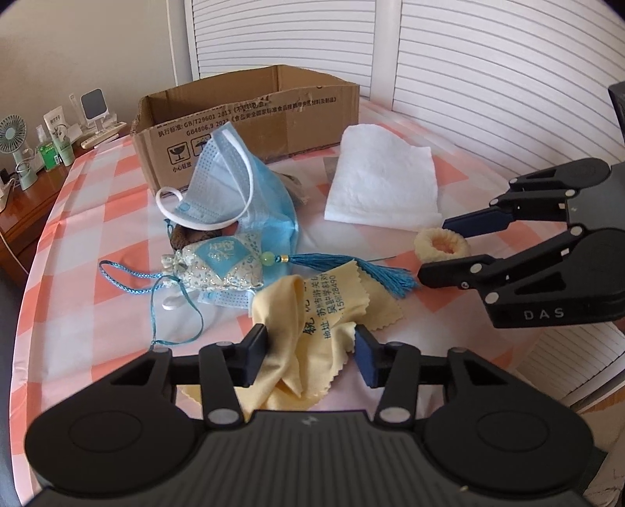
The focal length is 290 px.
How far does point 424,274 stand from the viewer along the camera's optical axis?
17.7 centimetres

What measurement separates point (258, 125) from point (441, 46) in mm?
362

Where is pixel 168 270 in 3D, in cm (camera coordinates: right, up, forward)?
(-9.6, -0.5, 18.5)

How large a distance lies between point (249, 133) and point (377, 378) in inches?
10.20

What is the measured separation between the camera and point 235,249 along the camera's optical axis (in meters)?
0.181

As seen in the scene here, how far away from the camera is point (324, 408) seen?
133 millimetres

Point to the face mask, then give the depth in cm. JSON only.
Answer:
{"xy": [231, 183], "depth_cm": 16.5}

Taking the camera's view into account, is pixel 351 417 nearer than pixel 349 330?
Yes

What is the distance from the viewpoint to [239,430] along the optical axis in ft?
0.177

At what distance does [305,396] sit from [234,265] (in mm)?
88

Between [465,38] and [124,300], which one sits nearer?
[124,300]

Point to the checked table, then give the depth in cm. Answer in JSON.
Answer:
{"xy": [78, 242], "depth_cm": 23.1}

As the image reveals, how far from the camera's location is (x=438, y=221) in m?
0.225

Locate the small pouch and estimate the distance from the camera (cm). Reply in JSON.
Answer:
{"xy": [219, 261], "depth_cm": 17.4}

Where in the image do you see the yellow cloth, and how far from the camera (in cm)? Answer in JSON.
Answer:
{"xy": [312, 312], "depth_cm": 16.2}

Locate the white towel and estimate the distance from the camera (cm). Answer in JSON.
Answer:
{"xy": [383, 179], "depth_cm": 24.1}

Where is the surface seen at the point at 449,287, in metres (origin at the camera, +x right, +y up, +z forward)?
(0.097, -0.017, 0.183)

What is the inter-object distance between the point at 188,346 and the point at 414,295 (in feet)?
0.481

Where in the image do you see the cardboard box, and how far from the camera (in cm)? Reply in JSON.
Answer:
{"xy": [250, 116], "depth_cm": 25.8}

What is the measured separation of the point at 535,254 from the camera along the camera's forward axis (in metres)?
0.112

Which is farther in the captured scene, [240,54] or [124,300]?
[240,54]

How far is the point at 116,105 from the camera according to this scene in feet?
2.395

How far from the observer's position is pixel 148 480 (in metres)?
0.035
